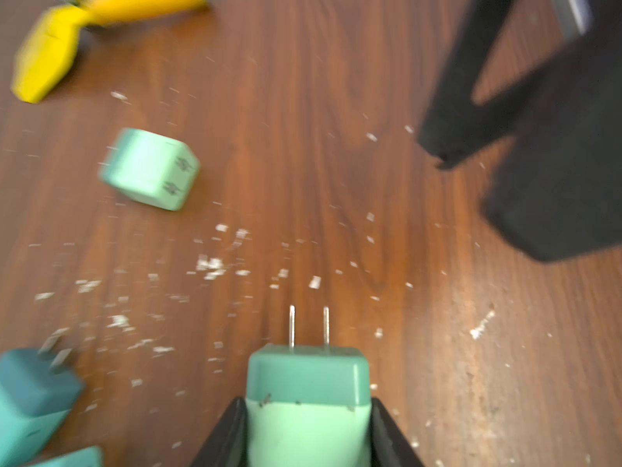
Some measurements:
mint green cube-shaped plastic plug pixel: (308, 388)
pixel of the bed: not in the image
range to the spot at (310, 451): 74 mm
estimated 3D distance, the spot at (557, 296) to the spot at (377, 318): 91 mm
